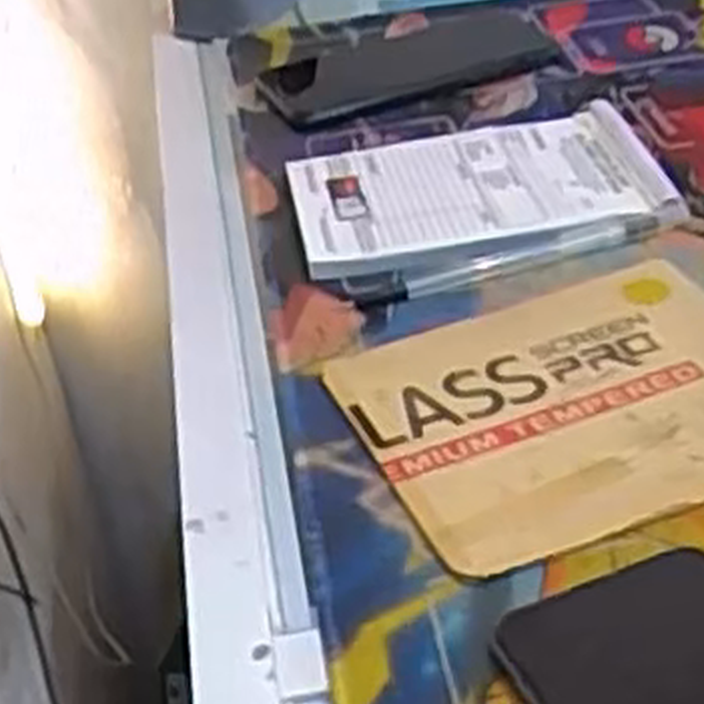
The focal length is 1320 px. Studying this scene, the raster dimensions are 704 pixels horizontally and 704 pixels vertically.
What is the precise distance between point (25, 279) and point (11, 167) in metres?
0.114

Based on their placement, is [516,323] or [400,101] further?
[400,101]

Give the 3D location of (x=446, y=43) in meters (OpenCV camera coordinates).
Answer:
(0.055, -0.180, 0.771)

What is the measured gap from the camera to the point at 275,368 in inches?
20.86

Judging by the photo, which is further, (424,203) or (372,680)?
(424,203)

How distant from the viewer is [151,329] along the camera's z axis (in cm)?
129.9

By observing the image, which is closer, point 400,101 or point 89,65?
point 400,101

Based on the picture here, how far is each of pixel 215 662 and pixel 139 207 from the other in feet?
2.837

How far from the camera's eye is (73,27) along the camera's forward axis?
1.166 m

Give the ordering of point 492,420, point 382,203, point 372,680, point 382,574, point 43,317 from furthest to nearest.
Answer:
point 43,317 > point 382,203 > point 492,420 > point 382,574 > point 372,680

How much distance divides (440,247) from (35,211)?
808 millimetres

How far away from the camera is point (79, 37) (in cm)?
118.2

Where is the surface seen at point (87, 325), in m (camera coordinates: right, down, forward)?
(-0.263, -0.026, 1.331)

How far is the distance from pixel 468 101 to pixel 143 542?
91.0cm

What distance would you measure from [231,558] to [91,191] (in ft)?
2.884

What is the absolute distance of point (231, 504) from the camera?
1.521 feet

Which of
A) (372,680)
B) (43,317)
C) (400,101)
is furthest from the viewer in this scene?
(43,317)

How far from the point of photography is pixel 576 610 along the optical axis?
0.393 meters

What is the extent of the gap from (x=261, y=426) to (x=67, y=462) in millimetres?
834

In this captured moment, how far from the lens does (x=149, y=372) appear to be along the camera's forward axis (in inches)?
52.99

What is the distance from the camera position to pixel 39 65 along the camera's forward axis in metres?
1.192

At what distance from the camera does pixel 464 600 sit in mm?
406

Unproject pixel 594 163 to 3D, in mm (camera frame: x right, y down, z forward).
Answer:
(115, -89, 620)
